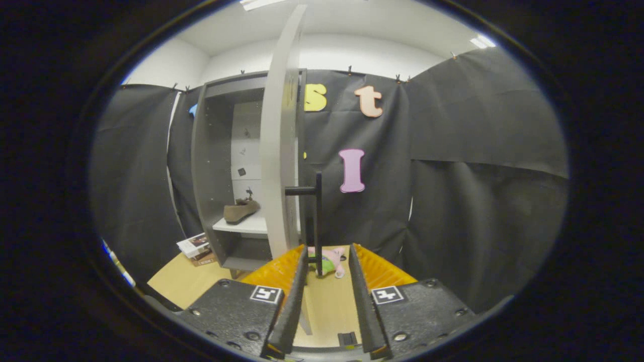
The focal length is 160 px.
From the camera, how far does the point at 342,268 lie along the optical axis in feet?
2.421

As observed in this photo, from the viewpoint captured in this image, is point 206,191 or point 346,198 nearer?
point 206,191

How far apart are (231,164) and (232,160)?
0.073 feet

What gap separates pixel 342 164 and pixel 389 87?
2.542 feet

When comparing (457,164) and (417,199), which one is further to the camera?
(417,199)

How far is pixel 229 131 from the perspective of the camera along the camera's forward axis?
658mm

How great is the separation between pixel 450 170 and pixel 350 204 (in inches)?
26.35

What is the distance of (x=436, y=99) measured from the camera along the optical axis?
2.260 feet

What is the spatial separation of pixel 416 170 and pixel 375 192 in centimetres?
33.8

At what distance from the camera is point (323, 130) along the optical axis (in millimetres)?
964

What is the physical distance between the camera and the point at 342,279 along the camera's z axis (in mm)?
661

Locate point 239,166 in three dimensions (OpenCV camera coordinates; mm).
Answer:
(-419, -114, 697)

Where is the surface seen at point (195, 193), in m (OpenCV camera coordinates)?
(-0.467, 0.023, 0.445)

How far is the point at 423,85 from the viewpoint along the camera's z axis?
29.47 inches

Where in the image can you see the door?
[280,151]

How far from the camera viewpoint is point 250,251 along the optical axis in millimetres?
673

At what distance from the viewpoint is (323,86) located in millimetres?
905

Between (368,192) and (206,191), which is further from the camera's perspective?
(368,192)
